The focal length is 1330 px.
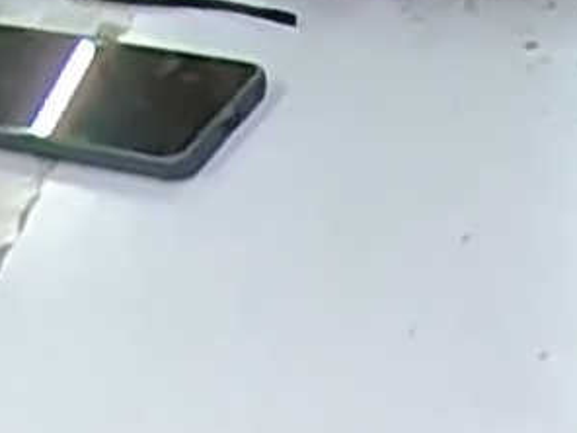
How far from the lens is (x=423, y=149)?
0.506 m

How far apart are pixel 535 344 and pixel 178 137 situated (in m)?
0.178

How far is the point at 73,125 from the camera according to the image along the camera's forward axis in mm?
542

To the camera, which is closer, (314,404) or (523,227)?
(314,404)

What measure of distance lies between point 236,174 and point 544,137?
118 millimetres

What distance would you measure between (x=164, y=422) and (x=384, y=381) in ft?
0.229

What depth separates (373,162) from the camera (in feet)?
1.645

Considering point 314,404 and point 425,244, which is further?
point 425,244

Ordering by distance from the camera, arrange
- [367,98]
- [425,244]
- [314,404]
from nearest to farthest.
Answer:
[314,404] → [425,244] → [367,98]

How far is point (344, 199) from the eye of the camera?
0.490 meters

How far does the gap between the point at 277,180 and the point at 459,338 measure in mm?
109

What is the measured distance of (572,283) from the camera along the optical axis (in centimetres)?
44.5

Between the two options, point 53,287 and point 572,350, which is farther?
point 53,287

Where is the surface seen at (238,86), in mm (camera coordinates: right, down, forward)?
(-20, -53, 545)

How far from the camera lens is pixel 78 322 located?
0.466 meters

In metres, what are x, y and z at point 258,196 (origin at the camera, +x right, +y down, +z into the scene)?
(-0.011, -0.008, 0.498)

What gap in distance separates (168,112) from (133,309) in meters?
0.106

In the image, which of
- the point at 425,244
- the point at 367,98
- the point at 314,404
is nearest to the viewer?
the point at 314,404

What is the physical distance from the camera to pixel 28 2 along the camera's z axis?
0.656 m

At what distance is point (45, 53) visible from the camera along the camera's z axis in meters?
0.583

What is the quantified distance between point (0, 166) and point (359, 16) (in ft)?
0.558

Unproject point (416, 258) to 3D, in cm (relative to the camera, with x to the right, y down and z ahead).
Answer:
(4.5, 1.5, 46.5)

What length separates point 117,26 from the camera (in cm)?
62.2
